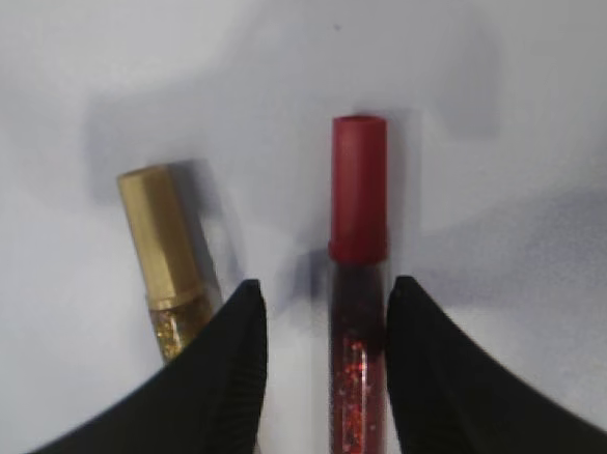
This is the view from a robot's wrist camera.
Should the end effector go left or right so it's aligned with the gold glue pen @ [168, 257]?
left
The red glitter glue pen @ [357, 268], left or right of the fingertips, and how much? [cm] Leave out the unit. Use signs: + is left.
-0.7
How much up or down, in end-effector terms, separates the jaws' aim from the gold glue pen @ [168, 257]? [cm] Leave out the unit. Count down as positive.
-0.9
